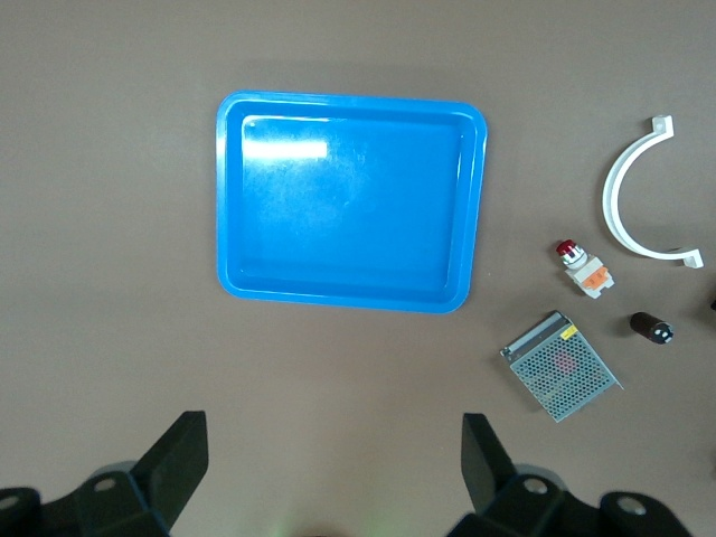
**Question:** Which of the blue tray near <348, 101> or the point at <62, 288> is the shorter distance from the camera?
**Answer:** The nearer one is the blue tray near <348, 101>.

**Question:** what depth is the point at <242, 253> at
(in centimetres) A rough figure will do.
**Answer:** The camera is 60 centimetres from the point at <242, 253>.

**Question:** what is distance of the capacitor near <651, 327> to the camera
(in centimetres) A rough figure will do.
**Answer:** Depth: 55 centimetres.

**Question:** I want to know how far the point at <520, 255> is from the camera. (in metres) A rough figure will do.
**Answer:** I'd say 0.58 metres.

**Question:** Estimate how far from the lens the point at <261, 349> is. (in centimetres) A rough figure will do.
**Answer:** I'd estimate 63 centimetres.

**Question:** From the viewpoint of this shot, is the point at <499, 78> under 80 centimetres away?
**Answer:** Yes

